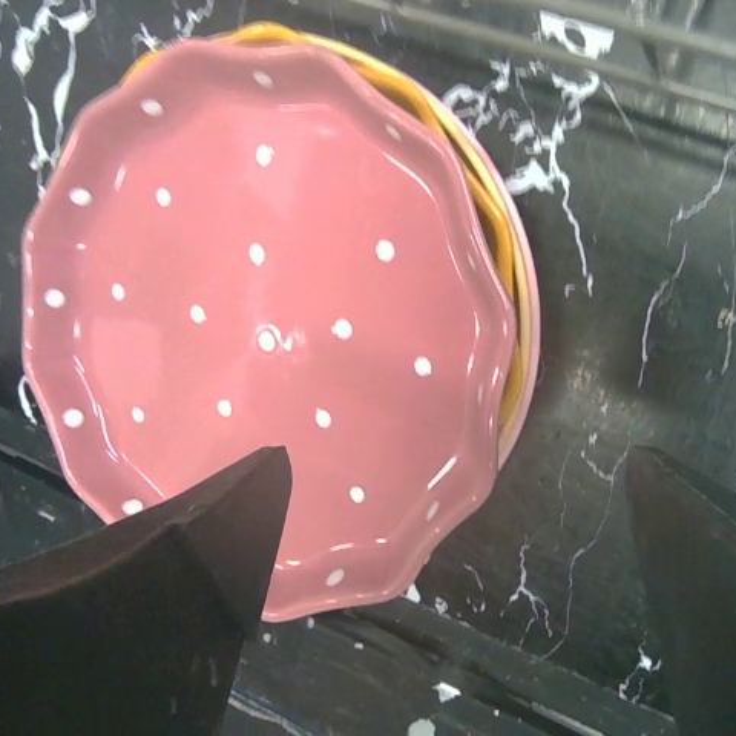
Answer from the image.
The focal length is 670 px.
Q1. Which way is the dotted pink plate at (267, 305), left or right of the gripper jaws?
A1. left

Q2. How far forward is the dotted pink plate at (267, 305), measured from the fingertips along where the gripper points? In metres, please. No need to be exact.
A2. 0.09

